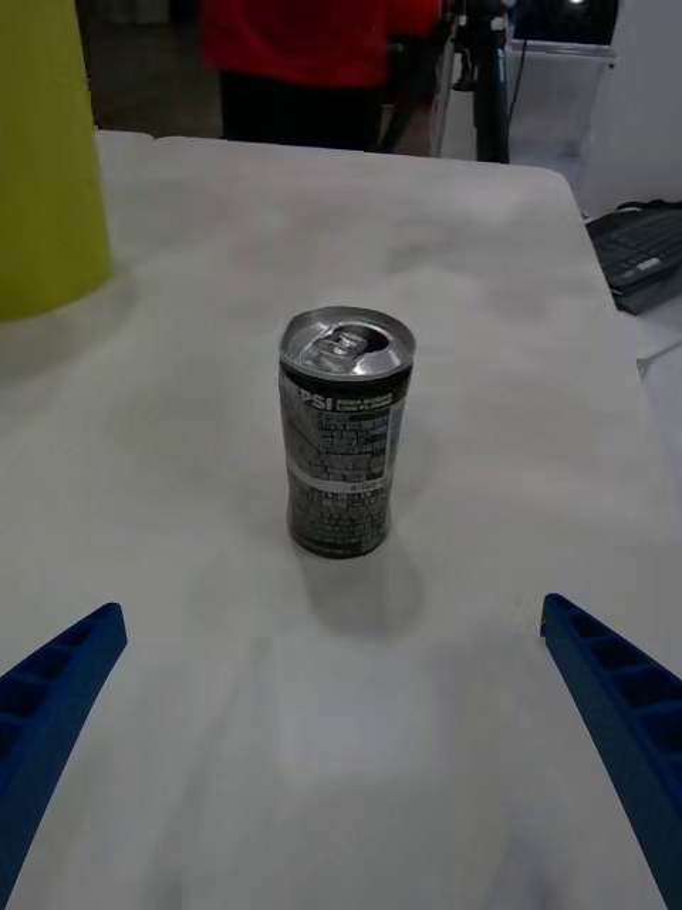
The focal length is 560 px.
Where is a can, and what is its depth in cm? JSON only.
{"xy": [348, 434], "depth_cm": 21.0}
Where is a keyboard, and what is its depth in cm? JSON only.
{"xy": [641, 256], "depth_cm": 93.4}
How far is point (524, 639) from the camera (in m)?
0.235
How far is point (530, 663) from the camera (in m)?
0.227
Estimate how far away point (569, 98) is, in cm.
208.0
